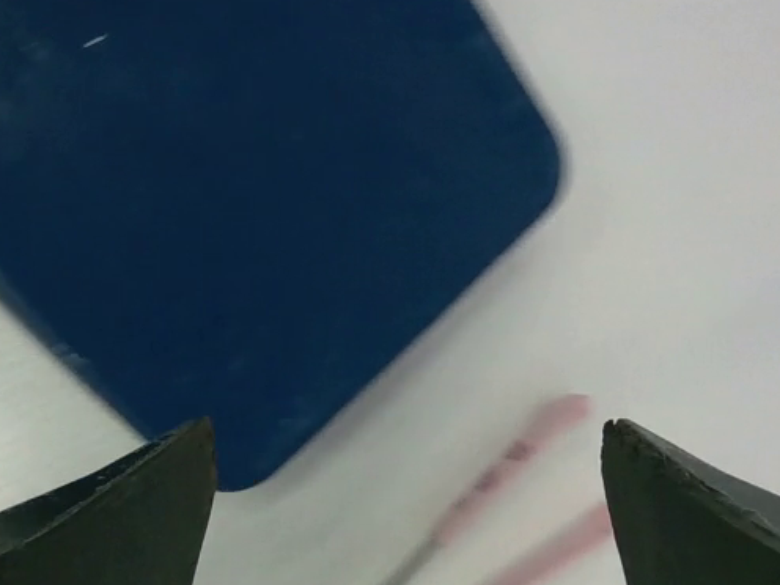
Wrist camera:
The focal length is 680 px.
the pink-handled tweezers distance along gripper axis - 10.7 centimetres
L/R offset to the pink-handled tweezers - right 7.6 centimetres
